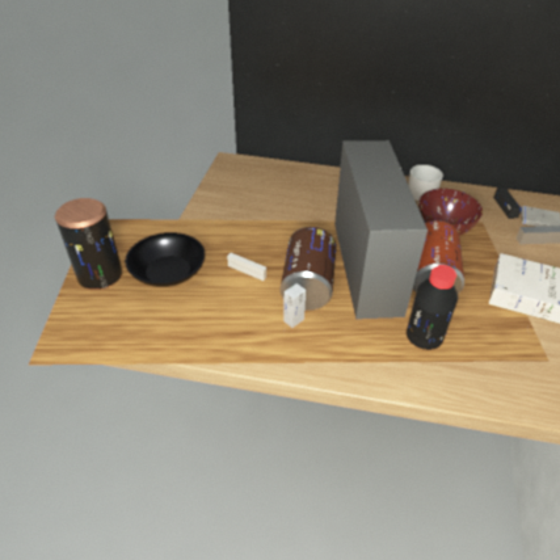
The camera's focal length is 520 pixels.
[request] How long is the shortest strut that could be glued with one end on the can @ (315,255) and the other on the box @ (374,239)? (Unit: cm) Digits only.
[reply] 1.5
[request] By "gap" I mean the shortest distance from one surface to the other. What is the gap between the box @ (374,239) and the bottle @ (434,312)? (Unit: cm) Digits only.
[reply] 1.3
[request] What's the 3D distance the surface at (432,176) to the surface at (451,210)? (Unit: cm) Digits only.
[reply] 10.5
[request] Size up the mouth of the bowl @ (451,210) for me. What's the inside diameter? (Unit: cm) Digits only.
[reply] 10.2
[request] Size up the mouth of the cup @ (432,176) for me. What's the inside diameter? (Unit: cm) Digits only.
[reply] 5.2
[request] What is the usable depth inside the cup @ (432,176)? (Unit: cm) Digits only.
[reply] 3.7
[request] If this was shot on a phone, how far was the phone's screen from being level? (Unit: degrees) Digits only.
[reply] 47
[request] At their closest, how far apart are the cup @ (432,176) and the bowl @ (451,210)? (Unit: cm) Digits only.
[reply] 4.0
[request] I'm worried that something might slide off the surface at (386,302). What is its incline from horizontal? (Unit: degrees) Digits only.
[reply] 90
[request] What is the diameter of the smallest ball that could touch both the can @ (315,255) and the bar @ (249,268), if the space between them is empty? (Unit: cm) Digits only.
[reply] 3.0
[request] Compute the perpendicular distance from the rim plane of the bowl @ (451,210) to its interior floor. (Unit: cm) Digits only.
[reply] 5.3
